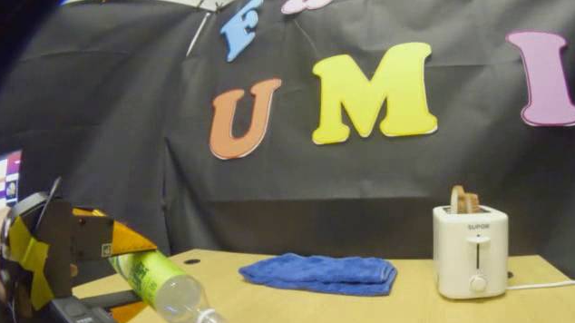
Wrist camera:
farther of the white toaster near (x=470, y=250) and the spot at pixel (x=241, y=41):
the spot at pixel (x=241, y=41)
the spot at pixel (x=447, y=289) distance to camera:
38 centimetres
viewer distance to the spot at pixel (x=221, y=174):
104 centimetres
the spot at pixel (x=370, y=290) depth estimate:
47 centimetres
